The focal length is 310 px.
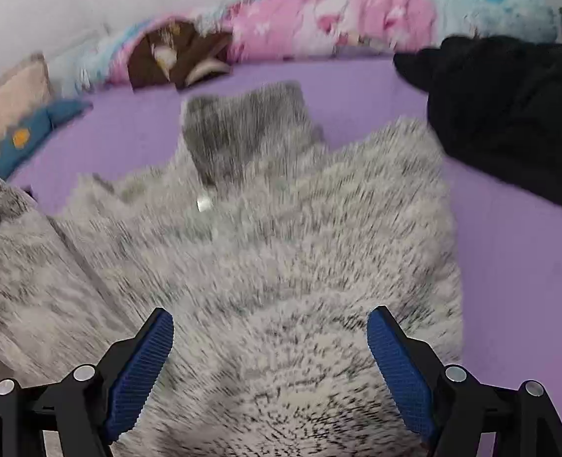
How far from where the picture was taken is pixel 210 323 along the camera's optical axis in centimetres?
17.6

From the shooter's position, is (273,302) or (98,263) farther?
(98,263)

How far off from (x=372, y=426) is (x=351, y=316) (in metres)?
0.059

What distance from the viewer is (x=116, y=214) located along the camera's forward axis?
29.9 centimetres

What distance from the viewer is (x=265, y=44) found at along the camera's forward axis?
2.329 ft

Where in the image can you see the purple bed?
(548, 299)

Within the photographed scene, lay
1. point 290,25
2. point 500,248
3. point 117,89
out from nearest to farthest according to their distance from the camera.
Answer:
point 500,248, point 290,25, point 117,89

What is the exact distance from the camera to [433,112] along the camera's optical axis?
35.8 centimetres

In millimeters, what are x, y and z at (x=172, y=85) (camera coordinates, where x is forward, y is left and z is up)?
(789, 316, 420)

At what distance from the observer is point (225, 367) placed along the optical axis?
0.146 metres

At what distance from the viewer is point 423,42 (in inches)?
22.83

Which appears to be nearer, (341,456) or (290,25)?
(341,456)

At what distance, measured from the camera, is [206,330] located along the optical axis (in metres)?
0.172

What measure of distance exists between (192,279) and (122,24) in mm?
1725

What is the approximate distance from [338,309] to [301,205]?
0.273 feet

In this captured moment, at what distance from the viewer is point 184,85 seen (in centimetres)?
70.6

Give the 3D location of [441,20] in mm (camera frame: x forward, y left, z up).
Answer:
(545, -398, 511)

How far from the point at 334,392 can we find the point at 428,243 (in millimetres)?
99

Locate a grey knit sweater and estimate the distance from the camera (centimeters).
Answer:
[276,259], 20.0 centimeters
